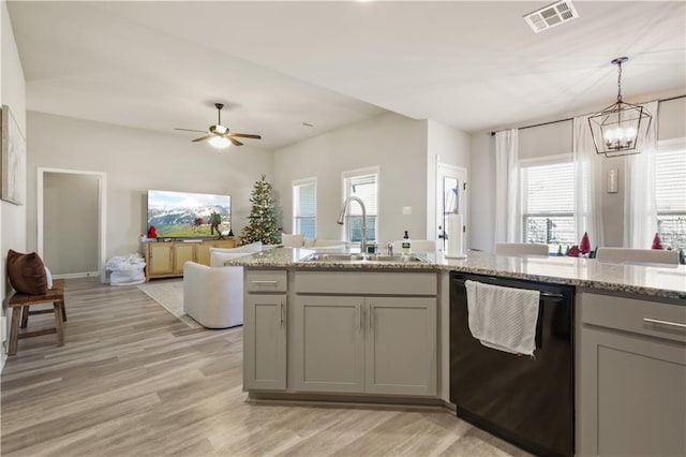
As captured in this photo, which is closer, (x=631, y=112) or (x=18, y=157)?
(x=18, y=157)

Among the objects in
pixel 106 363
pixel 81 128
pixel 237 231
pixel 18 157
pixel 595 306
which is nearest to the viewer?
pixel 595 306

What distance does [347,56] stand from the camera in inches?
125

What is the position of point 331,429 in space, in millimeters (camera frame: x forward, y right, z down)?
(1828, -62, 1105)

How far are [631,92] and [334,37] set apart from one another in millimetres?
3836

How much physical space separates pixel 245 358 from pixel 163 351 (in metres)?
1.36

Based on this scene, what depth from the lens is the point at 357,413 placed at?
6.50 feet

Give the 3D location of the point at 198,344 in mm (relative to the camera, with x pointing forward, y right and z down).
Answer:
(3117, -1352, 1091)

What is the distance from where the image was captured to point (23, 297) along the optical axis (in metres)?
2.87

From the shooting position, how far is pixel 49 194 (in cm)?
675

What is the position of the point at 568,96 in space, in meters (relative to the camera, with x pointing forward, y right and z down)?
(4.18, 2.83, -1.66)

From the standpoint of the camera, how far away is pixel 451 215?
2238mm

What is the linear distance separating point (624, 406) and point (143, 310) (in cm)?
475

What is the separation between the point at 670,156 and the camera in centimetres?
399

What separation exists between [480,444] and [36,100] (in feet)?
23.5

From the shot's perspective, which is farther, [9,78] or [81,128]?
[81,128]

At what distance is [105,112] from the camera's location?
5730 millimetres

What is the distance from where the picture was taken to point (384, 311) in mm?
1970

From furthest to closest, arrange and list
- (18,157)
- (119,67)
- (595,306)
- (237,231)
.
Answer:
(237,231) → (119,67) → (18,157) → (595,306)

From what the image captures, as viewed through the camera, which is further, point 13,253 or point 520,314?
point 13,253

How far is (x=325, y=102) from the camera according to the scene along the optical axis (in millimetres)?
5098

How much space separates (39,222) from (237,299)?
4.68 metres

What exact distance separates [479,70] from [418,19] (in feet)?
3.94
